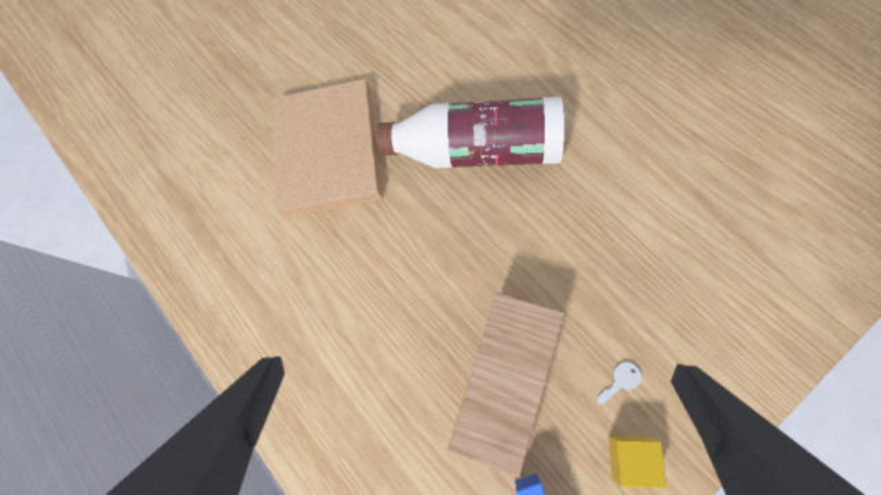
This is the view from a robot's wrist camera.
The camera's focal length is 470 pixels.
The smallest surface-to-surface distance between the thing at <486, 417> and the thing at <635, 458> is 59 millimetres.
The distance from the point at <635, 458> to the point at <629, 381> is 59 millimetres.
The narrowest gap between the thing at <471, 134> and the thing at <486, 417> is 118 millimetres.
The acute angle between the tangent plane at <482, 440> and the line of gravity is 90°.
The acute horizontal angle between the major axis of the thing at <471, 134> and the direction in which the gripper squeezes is 0°.
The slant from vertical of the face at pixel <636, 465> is 90°.
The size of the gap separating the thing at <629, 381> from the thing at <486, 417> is 44 millimetres.
